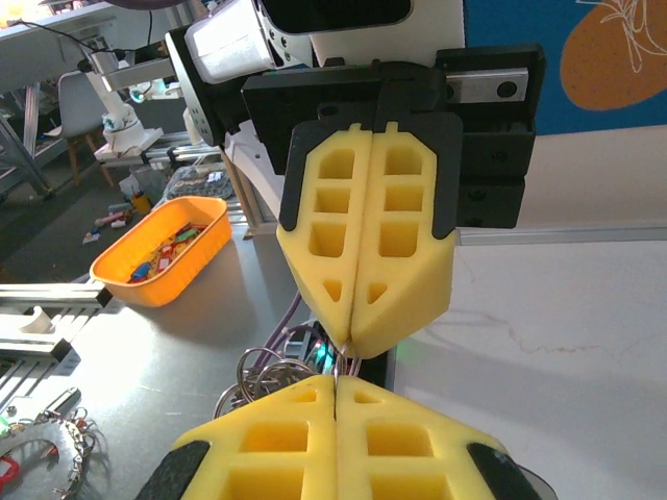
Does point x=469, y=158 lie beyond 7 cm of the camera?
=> Yes.
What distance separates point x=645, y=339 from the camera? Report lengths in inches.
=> It's roughly 18.5 in from the lens.
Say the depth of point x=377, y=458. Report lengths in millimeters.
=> Looks like 61 mm.
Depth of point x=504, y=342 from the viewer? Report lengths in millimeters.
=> 502 mm.
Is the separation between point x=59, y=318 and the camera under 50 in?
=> Yes.
